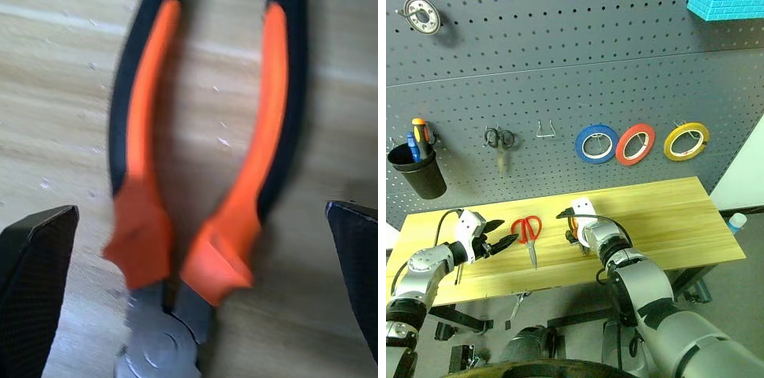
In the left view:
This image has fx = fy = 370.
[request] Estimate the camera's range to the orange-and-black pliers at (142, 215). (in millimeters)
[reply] 106 mm.
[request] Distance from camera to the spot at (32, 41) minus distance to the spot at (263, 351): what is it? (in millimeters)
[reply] 22 mm.
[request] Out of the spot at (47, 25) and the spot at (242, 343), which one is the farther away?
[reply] The spot at (47, 25).
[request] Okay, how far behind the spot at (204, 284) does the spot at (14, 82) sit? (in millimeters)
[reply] 29 mm.
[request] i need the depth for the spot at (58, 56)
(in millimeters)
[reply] 130 mm.
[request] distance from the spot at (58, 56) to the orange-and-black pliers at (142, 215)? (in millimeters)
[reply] 70 mm.
